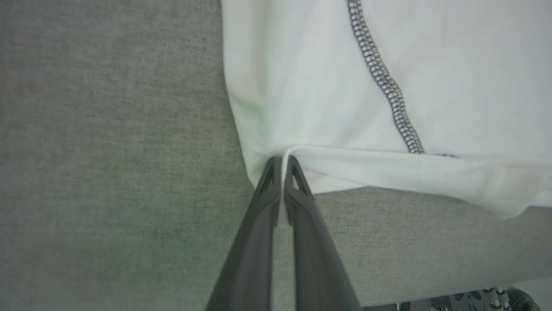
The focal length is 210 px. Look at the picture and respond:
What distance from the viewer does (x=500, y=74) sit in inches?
5.61

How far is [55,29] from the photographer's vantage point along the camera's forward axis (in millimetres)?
84

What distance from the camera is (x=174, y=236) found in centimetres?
11.1

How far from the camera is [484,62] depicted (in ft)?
0.47

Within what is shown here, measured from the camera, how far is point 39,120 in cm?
8.4

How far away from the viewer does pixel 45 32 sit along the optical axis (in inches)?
3.38

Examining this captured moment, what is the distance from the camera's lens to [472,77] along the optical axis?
145 mm

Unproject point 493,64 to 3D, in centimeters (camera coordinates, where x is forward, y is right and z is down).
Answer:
(14.1, 15.4, -5.8)

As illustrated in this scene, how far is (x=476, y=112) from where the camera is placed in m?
0.15

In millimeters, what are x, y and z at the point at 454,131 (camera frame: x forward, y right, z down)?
(148, 129, -11)

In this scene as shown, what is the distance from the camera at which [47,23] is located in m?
0.09
